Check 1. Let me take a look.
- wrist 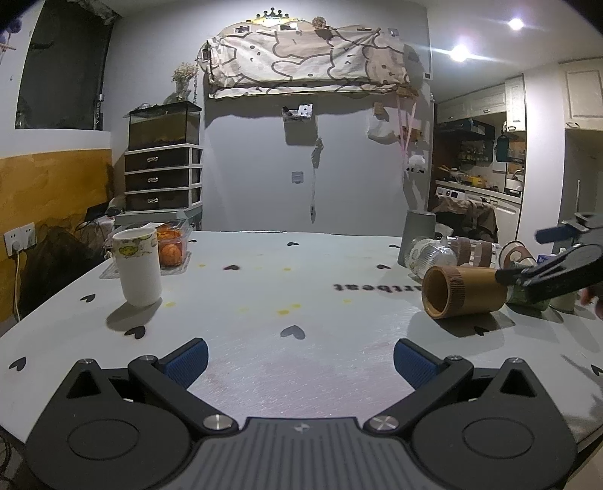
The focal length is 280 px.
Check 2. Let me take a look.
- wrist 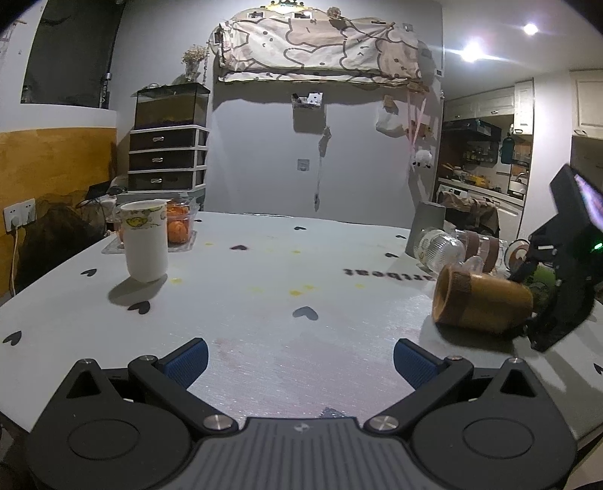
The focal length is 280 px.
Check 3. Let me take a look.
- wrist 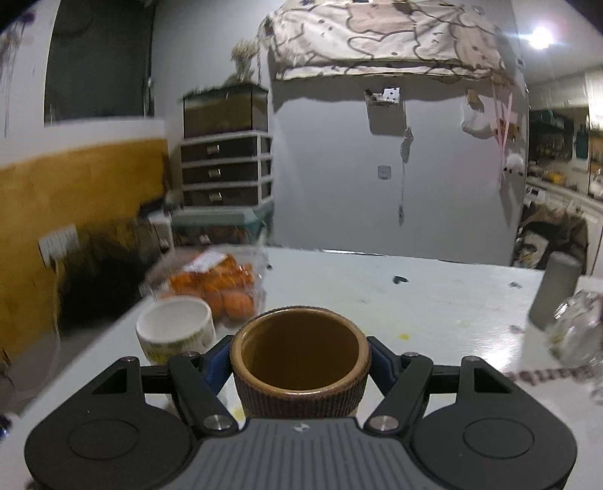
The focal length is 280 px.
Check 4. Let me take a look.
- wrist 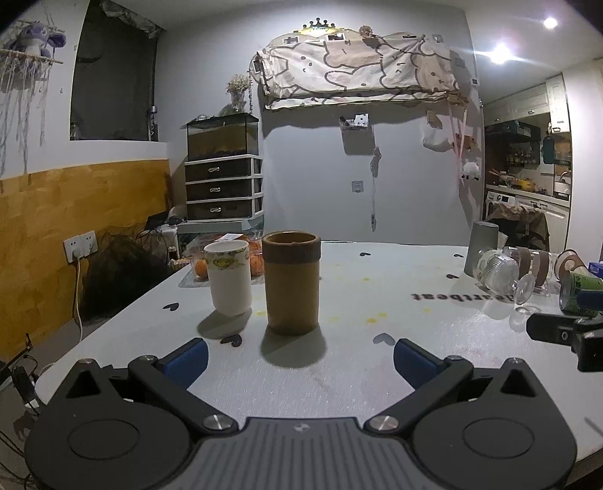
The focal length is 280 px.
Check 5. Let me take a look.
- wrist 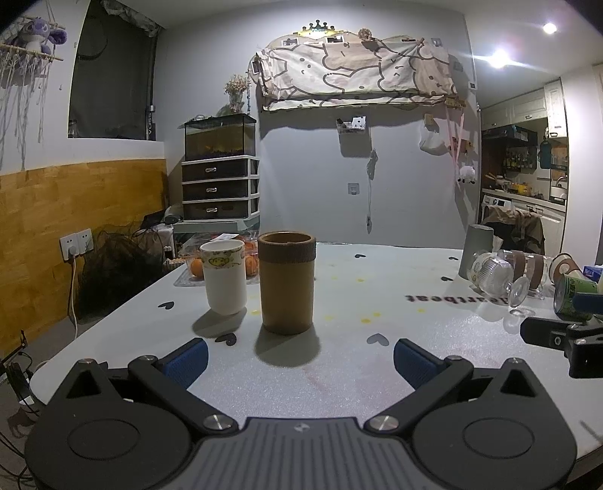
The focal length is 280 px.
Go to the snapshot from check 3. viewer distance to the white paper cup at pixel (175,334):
19.4 cm
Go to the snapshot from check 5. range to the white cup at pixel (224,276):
37.8 cm
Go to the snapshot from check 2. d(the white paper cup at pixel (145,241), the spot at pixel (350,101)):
118.7 cm
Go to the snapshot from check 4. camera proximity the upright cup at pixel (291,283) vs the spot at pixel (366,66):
The upright cup at pixel (291,283)
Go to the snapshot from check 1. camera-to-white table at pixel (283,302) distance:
39.4 cm
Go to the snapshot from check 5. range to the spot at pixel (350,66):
105.6 cm
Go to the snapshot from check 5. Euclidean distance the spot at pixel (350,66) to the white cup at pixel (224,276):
125.3 cm
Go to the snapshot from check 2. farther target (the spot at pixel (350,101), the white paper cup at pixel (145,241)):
The spot at pixel (350,101)
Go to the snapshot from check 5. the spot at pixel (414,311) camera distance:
41.4 cm
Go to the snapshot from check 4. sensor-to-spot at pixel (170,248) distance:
112.8 cm
